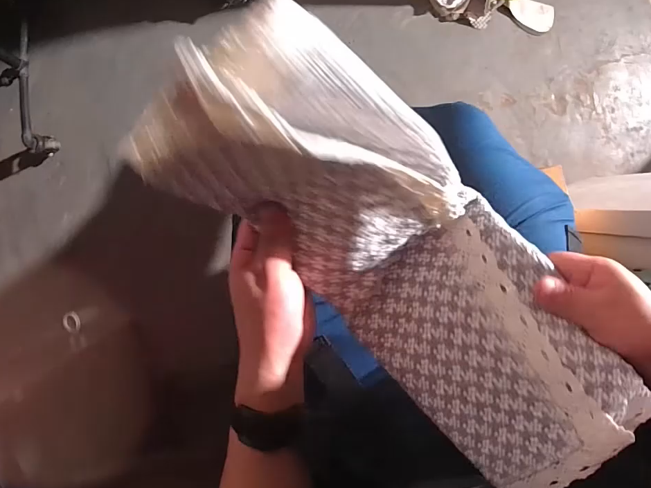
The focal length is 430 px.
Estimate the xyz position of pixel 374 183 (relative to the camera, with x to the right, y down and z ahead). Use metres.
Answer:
(0.033, -0.041, 0.288)

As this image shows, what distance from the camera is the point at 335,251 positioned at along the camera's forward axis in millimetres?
331

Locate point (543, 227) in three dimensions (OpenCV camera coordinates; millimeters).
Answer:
(233, -16, 417)

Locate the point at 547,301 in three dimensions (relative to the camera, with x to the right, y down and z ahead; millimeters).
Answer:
(157, 43, 275)

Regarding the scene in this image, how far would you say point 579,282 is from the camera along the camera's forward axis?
0.911 feet

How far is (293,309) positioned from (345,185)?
0.109 meters

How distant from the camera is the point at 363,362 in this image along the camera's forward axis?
40.8 cm

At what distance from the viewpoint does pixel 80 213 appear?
119.9 cm

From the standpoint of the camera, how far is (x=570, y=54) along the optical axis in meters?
1.214

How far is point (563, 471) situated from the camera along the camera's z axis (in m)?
0.245

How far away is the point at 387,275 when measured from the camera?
365 millimetres

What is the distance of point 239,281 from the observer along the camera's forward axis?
0.328m

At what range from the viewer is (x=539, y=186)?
43.8 centimetres
